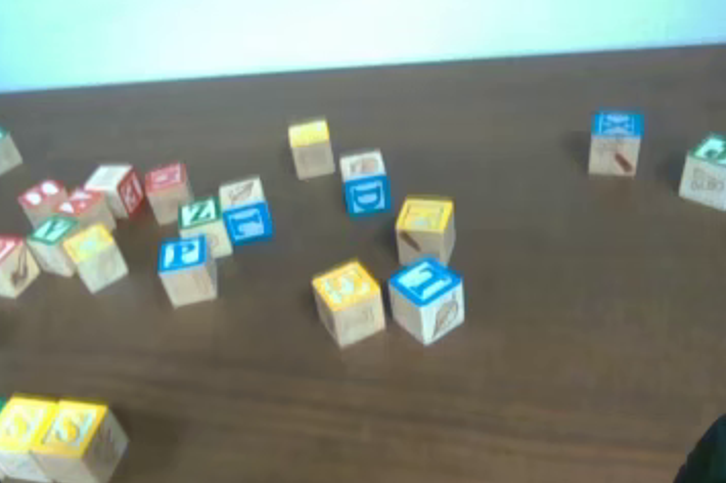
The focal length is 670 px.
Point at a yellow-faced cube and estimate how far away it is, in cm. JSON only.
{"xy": [78, 451], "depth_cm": 32.6}
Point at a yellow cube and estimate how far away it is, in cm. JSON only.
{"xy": [424, 224], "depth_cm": 40.7}
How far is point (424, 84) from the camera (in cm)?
61.1
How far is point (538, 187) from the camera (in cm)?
46.2
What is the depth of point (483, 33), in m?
0.615
